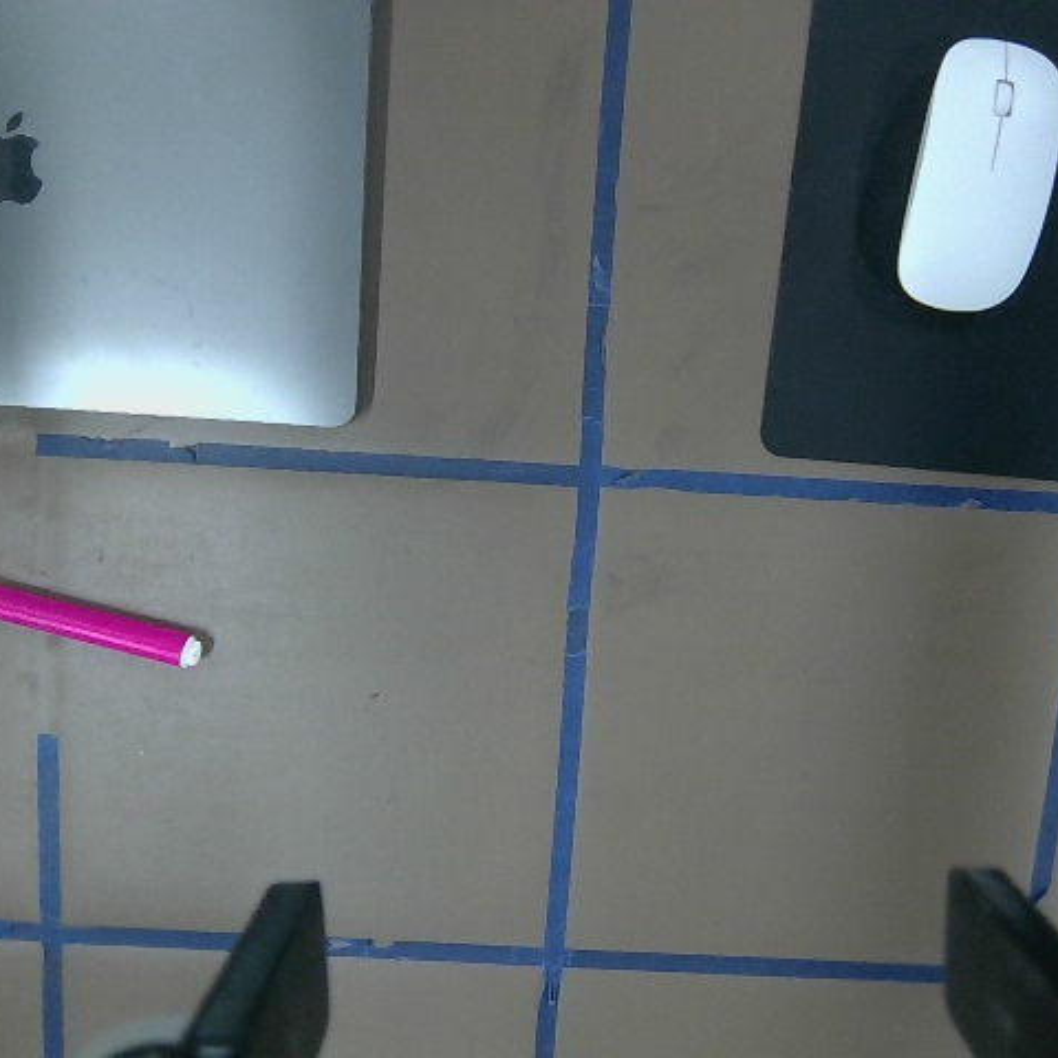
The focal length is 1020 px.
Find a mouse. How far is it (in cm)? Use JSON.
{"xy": [992, 137], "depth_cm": 42.4}
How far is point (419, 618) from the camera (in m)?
0.48
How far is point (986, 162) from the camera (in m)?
0.43
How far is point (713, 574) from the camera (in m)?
0.48
